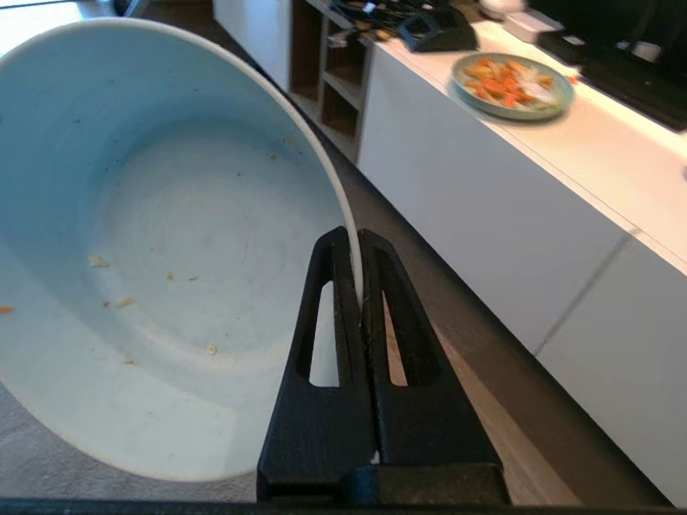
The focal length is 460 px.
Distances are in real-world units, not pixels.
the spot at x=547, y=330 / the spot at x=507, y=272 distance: 11.4 cm
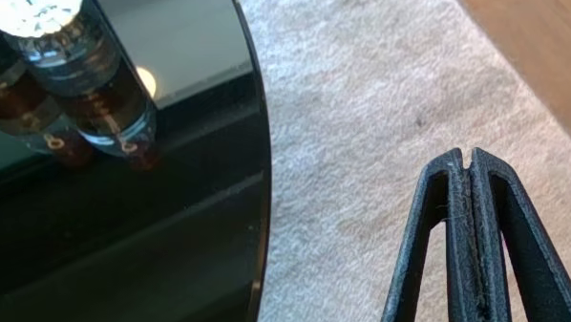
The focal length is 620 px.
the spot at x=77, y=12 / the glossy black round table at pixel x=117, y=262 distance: 18.6 cm
